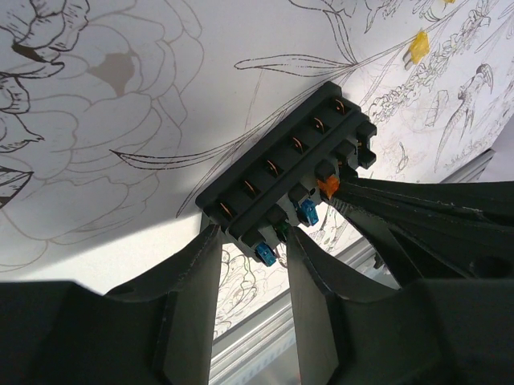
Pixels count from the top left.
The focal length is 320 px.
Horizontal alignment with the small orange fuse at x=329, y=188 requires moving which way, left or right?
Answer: Right.
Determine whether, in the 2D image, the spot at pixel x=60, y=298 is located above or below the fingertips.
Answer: Below.
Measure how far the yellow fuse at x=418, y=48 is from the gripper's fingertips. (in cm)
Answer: 16.3 cm.
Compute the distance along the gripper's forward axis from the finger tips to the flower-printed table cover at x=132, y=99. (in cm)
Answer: 0.8 cm.
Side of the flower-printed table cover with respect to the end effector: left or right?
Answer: Left.
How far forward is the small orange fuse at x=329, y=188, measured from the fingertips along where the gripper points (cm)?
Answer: 1.7 cm.
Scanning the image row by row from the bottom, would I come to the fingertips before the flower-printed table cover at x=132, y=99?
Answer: Yes.
